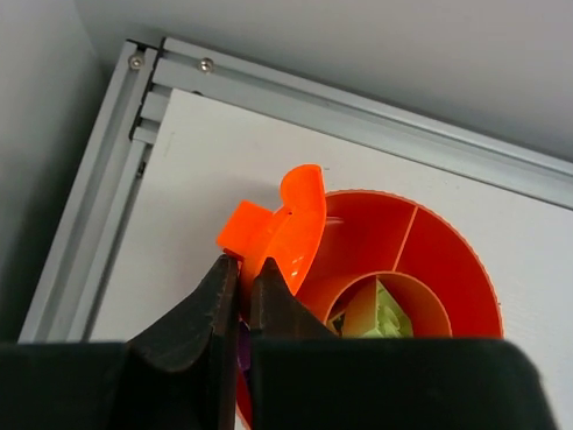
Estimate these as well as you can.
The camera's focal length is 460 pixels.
what depth is the spot at <270, 294> at
10.7 centimetres.
The spot at <551, 321> from the spot at <538, 9>, distance?
22.6 centimetres.
How far is the spot at <478, 79> from me, looking through this camera?
33.1 centimetres.
